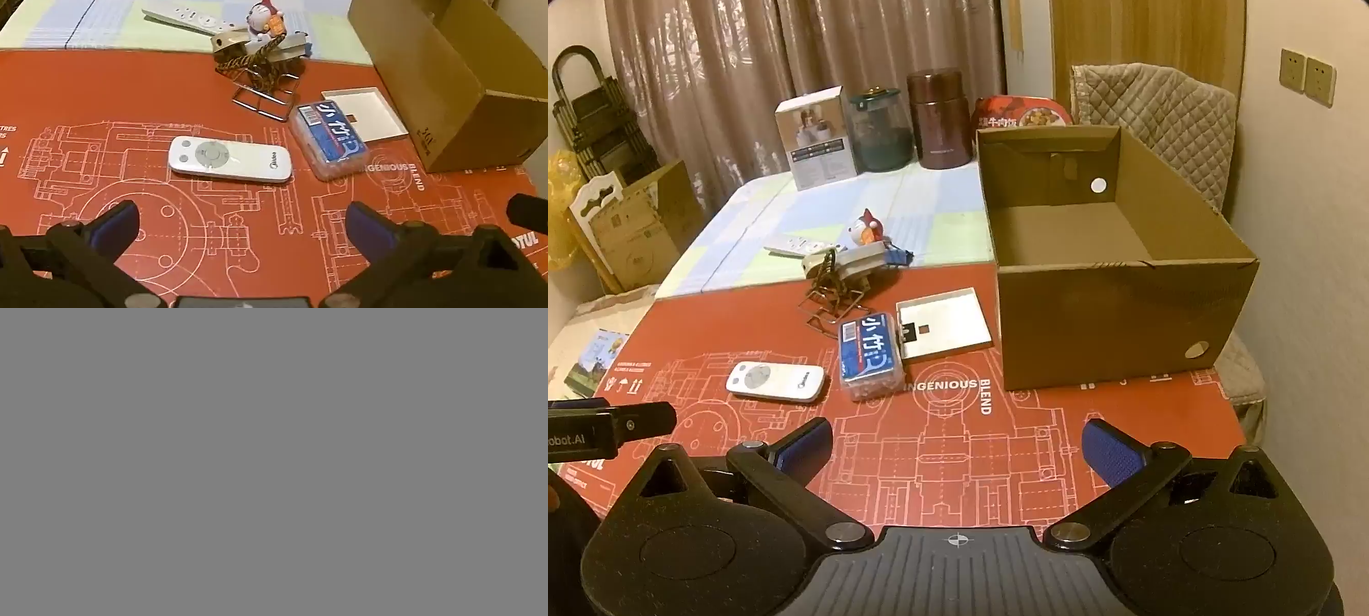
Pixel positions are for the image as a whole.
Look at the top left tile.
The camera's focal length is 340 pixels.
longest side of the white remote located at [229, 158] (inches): 5
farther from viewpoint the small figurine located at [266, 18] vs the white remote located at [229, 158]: small figurine
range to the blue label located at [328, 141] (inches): 13
